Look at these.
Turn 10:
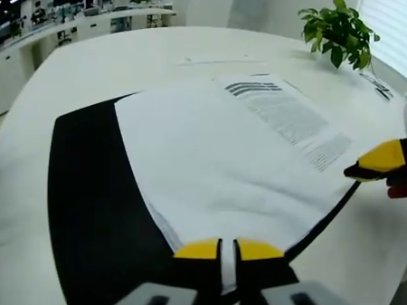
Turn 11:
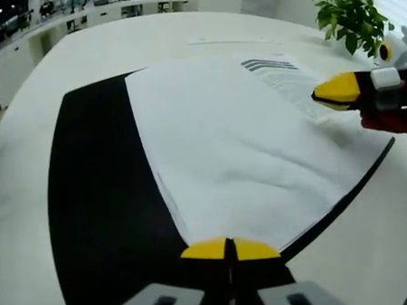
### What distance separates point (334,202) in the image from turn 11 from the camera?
0.136 metres

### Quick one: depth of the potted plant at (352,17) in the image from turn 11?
0.456 metres

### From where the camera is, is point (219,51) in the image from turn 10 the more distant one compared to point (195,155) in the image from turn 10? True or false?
true

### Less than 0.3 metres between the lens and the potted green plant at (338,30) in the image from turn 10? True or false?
false

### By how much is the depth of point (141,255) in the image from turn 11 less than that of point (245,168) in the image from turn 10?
0.089 metres

